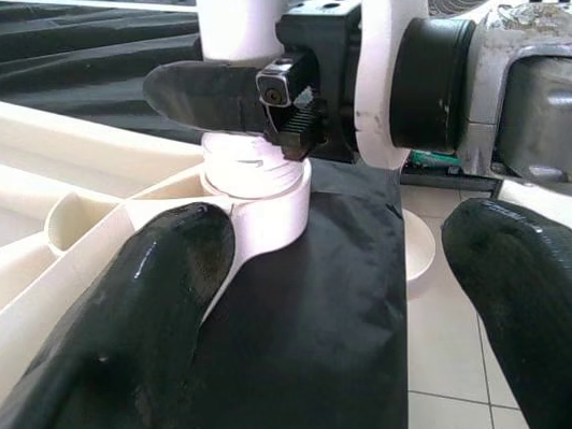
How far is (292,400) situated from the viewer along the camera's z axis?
0.629 ft

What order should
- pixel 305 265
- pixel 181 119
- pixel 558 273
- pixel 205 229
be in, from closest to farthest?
1. pixel 558 273
2. pixel 205 229
3. pixel 181 119
4. pixel 305 265

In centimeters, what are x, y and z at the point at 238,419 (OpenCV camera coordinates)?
(-2.0, 8.7, 18.6)

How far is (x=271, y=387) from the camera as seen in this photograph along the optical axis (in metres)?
0.20

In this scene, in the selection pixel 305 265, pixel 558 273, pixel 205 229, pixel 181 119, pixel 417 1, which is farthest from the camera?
pixel 305 265

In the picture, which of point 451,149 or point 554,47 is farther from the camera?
point 451,149

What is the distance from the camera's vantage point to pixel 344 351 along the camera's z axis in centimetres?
20.9

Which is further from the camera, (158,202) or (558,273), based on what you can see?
(158,202)

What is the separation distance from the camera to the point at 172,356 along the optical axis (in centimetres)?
7.0

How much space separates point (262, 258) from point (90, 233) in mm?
105

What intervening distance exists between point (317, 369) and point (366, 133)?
11.4 cm

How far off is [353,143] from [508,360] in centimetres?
9.9

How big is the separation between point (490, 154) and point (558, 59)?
1.33 inches

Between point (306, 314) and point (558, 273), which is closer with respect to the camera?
point (558, 273)

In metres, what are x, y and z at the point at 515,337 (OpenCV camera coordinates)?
(0.039, 0.021, 0.073)

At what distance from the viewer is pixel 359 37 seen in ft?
0.45

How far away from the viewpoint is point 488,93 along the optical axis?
12.1 centimetres

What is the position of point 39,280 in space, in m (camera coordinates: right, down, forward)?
(-0.086, 0.023, 0.154)

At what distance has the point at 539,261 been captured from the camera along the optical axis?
67 mm

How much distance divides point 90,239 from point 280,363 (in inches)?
3.97

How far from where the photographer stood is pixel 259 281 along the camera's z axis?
24.7 centimetres

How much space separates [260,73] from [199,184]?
0.11 m

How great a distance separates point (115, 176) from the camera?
11.28 inches
